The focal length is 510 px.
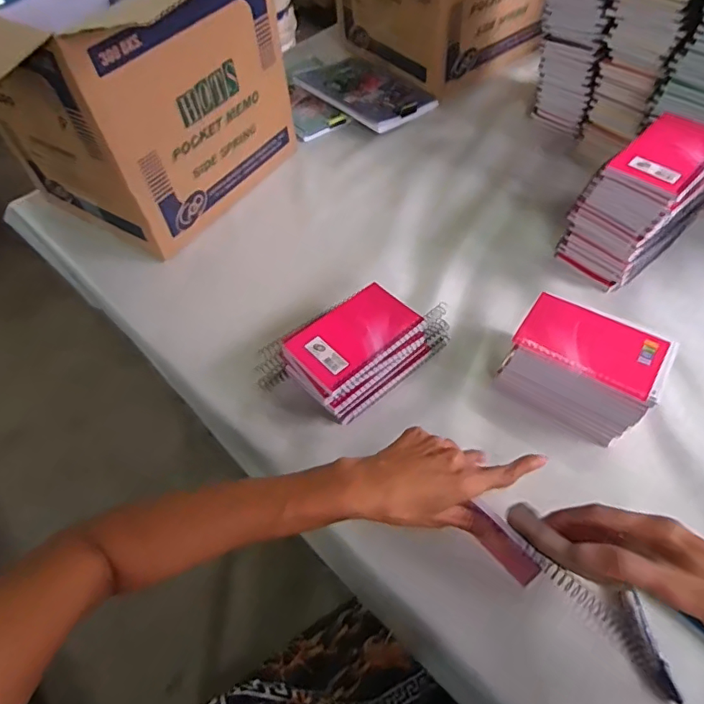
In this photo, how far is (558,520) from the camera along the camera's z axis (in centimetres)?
39.0

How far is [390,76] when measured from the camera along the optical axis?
37.64 inches

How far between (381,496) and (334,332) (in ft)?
0.679

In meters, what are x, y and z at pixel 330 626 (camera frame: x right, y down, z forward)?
(-0.024, 0.316, 0.591)

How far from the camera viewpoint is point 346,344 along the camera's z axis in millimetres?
536

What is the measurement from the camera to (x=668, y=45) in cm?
65.1

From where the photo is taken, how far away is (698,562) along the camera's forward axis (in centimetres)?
33.0

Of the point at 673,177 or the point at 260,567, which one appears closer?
the point at 673,177

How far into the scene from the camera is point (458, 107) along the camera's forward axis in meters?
0.898

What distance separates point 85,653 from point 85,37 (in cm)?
135.8

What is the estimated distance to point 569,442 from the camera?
0.526 m

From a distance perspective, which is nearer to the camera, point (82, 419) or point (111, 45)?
point (111, 45)

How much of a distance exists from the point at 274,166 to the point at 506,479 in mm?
618

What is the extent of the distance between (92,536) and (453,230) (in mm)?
567

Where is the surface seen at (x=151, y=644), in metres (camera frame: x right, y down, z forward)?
(-0.512, 0.749, 1.308)

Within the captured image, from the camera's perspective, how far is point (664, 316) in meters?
0.606

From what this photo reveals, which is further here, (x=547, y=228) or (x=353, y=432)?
(x=547, y=228)

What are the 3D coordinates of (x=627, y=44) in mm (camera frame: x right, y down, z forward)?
(373, -417, 693)

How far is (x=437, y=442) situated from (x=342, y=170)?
54.7 centimetres

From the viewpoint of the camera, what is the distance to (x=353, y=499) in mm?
387

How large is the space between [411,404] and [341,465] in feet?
0.586

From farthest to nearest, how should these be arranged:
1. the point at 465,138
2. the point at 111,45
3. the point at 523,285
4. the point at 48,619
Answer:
the point at 465,138
the point at 523,285
the point at 111,45
the point at 48,619

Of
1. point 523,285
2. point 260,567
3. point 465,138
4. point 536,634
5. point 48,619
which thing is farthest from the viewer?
point 260,567
